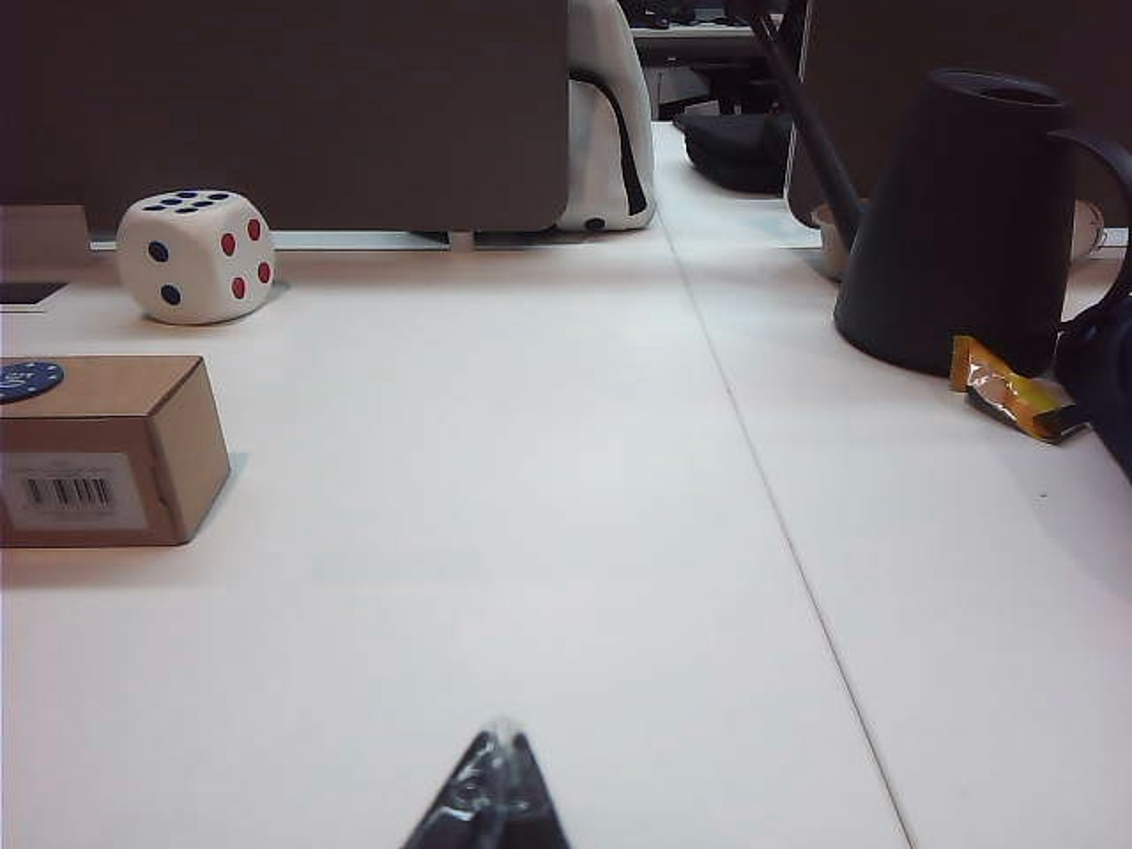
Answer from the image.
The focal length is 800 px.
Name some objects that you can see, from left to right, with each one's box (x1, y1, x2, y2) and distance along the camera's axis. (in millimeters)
brown cardboard box: [0, 356, 230, 547]; 345 mm
blue poker chip: [0, 361, 64, 403]; 359 mm
white dice: [117, 189, 276, 324]; 565 mm
white backpack: [557, 0, 656, 232]; 748 mm
black bag: [674, 113, 792, 193]; 924 mm
black watering can: [743, 0, 1132, 375]; 485 mm
orange candy wrapper: [950, 336, 1084, 444]; 479 mm

